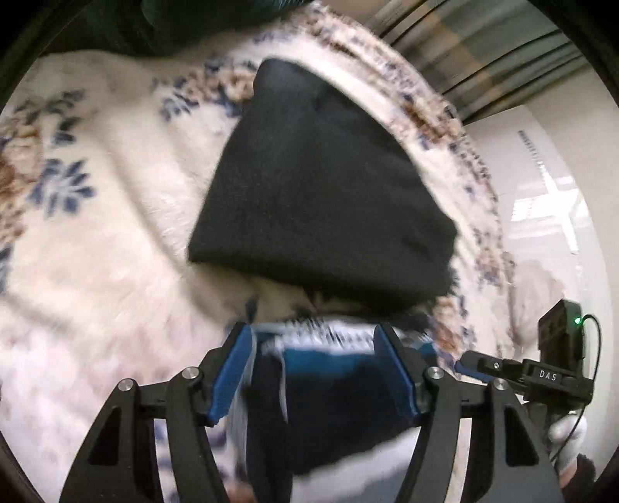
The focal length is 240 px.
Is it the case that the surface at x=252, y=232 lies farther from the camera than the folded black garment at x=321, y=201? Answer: no
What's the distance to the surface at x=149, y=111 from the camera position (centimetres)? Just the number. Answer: 15.6
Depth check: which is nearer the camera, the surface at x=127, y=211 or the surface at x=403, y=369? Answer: surface at x=403, y=369
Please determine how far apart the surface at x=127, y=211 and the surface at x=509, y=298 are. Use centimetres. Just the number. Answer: 92.6
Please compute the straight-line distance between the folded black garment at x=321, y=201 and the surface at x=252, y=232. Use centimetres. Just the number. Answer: 6.9
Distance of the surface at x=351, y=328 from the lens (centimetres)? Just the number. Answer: 17.2
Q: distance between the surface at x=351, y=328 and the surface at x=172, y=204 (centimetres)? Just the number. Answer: 16.9
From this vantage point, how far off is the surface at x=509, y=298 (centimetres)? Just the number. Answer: 58.2
